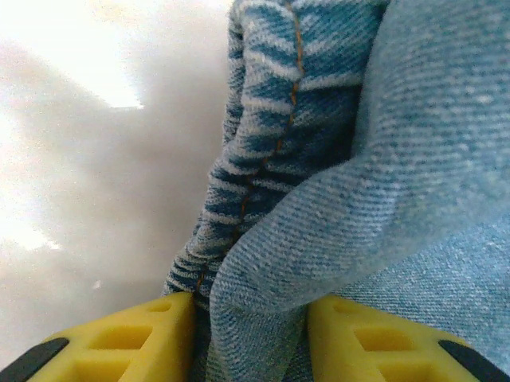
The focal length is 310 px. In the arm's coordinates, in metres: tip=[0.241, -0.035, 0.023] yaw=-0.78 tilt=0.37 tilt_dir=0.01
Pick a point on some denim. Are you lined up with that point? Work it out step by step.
Denim: pixel (367, 195)
Going straight down, the gripper lands at: (252, 307)
Error right in the picture: about 0.008 m
Error up in the picture: about 0.042 m
Picture right, in the arm's axes = (cos(yaw), sin(yaw)) = (cos(-0.78), sin(-0.78)) = (0.711, -0.703)
Picture up, in the arm's axes = (-sin(yaw), cos(yaw)) = (0.703, 0.711)
Move = error right * picture right + error up * picture up = 0.008 * (0.711, -0.703) + 0.042 * (0.703, 0.711) = (0.035, 0.024) m
Goal = tip + move = (0.241, -0.035) + (0.035, 0.024) = (0.276, -0.011) m
Distance to move = sqrt(0.035^2 + 0.024^2) = 0.042 m
Lined up (within 0.02 m)? 0.042 >= 0.02, so no
